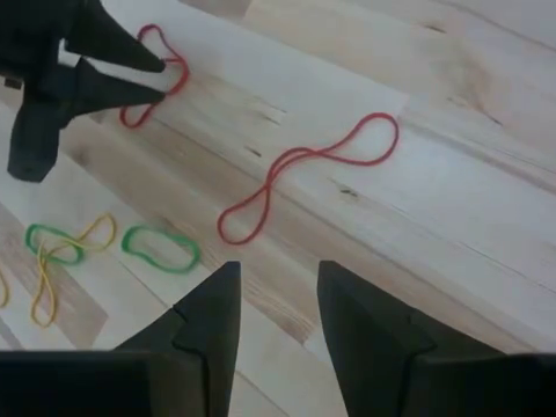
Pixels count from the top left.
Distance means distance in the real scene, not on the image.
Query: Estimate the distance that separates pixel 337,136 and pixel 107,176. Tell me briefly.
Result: 0.209 meters
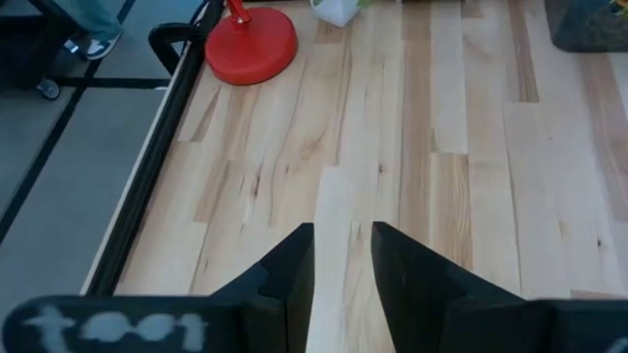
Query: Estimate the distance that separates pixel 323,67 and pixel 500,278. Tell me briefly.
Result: 0.362 meters
